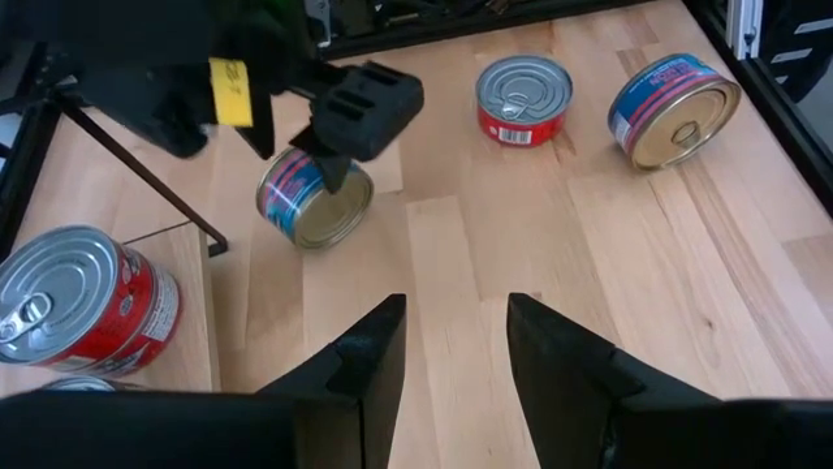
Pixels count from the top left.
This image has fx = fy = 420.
The sideways correction needed to align the end effector with the silver pull-tab lid at 33,310 is 0.24 m left.
The sideways correction needed to align the end effector with the red can at 87,295 is 0.21 m left.
The sideways correction needed to align the end effector with the top tin at 525,84 is 0.08 m right.
